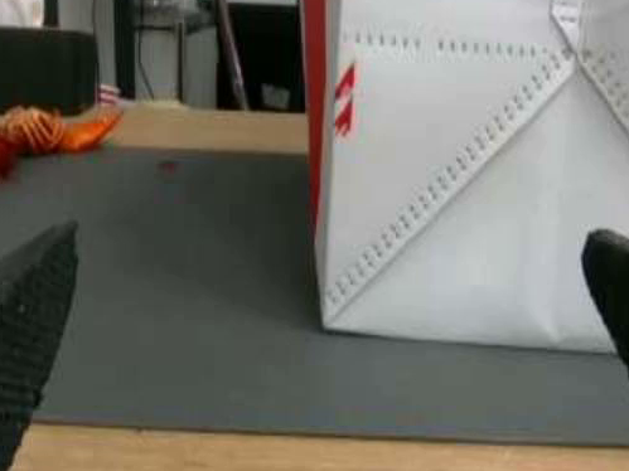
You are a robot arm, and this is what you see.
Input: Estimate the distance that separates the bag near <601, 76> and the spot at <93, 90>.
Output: 68.2 cm
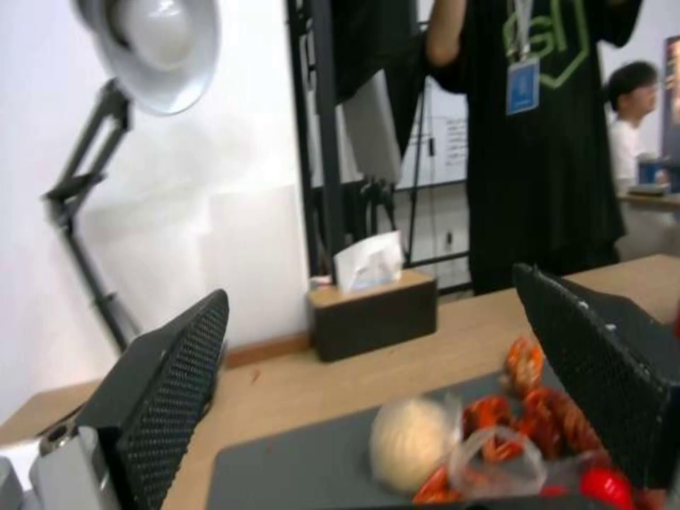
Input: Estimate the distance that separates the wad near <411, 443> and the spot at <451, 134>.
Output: 244.3 cm
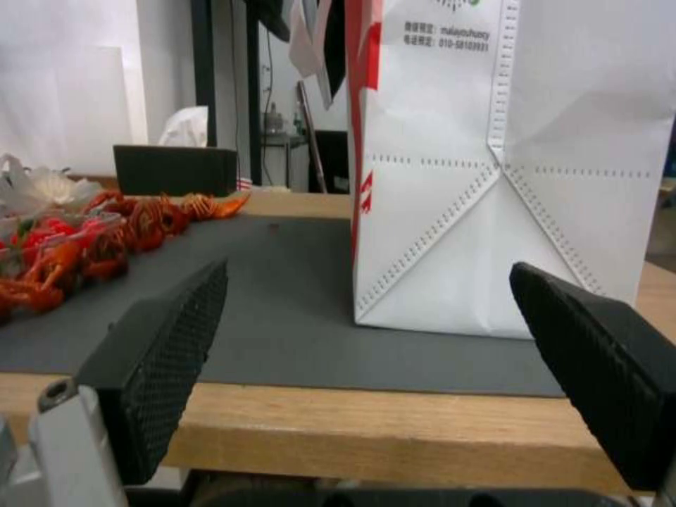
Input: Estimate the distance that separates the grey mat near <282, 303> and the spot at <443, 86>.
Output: 18.0 cm
